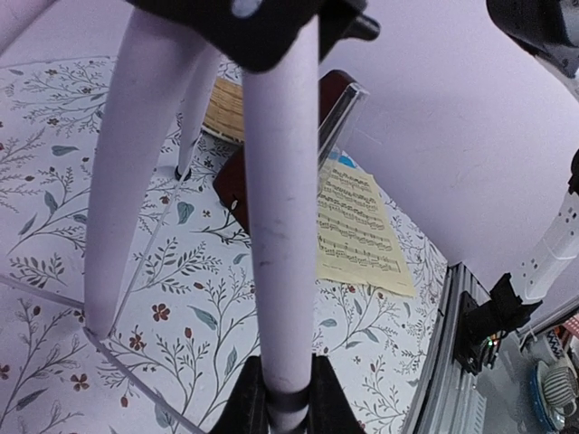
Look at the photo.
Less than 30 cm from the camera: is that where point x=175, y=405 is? yes
